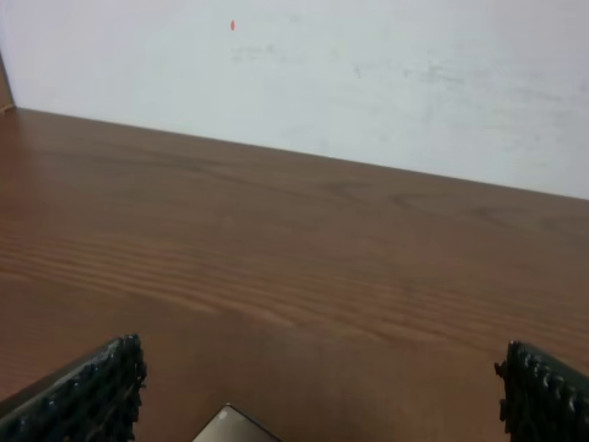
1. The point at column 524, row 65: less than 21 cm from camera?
No.
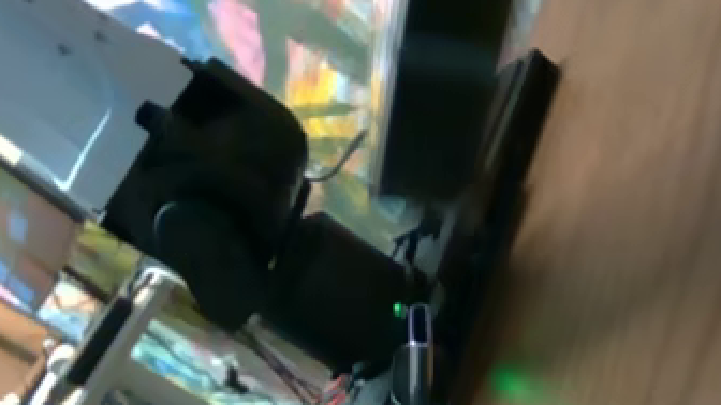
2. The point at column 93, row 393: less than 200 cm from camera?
Yes.
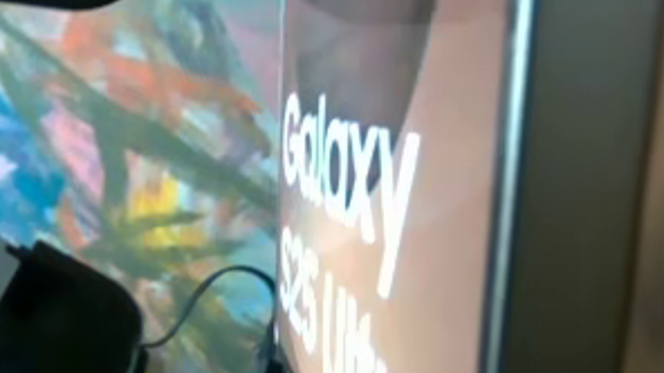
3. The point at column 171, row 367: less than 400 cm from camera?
Yes.
